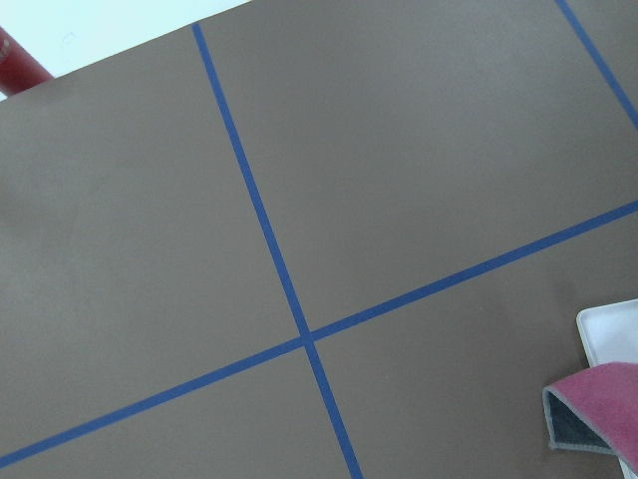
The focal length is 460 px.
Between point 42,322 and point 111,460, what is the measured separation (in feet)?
0.52

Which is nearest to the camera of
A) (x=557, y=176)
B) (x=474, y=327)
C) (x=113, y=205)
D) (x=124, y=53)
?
(x=474, y=327)

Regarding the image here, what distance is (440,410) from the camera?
1.398 ft

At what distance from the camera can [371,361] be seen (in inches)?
17.39

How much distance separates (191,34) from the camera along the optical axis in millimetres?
551

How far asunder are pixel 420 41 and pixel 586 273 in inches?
11.96

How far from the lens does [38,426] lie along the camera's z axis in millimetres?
453

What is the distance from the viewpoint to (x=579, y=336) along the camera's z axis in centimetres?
43.2

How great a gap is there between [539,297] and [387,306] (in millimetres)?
145

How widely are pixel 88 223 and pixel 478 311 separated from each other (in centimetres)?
41.6

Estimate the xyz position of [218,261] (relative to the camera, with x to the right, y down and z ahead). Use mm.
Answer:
(-104, 20, 479)

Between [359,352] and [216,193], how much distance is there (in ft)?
0.73

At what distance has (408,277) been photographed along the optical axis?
45.8cm

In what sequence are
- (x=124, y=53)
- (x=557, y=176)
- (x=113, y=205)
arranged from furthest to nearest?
1. (x=124, y=53)
2. (x=113, y=205)
3. (x=557, y=176)

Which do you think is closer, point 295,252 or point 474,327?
point 474,327

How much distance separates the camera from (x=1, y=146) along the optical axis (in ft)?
1.76

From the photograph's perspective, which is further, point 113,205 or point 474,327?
point 113,205

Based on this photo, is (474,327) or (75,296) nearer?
(474,327)

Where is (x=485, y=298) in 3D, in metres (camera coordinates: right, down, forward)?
(0.160, 0.055, 0.447)

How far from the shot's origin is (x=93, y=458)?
441 mm

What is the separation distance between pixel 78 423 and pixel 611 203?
1.862ft

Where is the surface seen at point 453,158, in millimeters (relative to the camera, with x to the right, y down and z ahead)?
(140, -88, 485)

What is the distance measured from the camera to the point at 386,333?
0.45m
